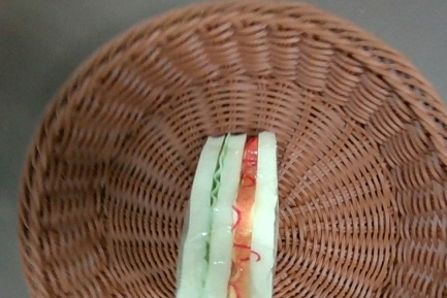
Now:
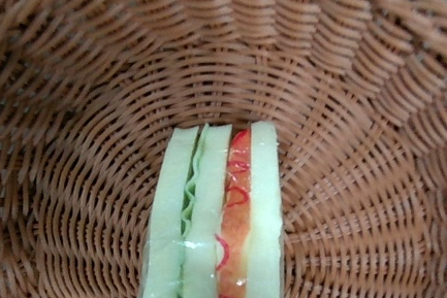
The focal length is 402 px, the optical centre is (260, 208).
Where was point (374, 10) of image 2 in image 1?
[334, 49]
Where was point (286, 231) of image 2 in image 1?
[290, 206]
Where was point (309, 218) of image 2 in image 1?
[305, 194]
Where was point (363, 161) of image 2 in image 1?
[341, 151]
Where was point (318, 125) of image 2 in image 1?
[306, 128]
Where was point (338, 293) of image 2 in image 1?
[331, 249]
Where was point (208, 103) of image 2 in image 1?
[226, 119]
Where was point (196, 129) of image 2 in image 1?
[223, 137]
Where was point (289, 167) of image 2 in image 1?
[288, 159]
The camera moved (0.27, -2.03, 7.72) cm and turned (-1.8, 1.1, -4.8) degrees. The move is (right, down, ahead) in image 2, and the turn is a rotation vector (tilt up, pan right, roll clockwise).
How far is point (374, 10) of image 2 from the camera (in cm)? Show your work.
In image 1: (334, 49)
Lens distortion: small
With the camera's turn undone = (334, 49) rotated by (1.8, -1.1, 4.8) degrees = (341, 41)
Parallax in x = 341 − 374 = -33 px
Pixels from centre = 341 − 260 = 81 px
Depth = (focal length × move right − pixels from centre × move ahead) / parallax = (402 × 0.27 − 81 × 7.72) / (-33) = (108.54 − 625.32) / (-33) = -516.78 / (-33) = 15.7 cm
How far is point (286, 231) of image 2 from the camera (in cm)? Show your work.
In image 1: (290, 206)
Lens distortion: small
With the camera's turn undone = (290, 206) rotated by (1.8, -1.1, 4.8) degrees = (283, 196)
Parallax in y = 196 − 231 = -35 px
Pixels from centre = 196 − 208 = -12 px
Depth = (focal length × move down − pixels from centre × move ahead) / parallax = (402 × (-2.03) − (-12) × 7.72) / (-35) = (-816.06 − (-92.64)) / (-35) = -723.42 / (-35) = 20.7 cm
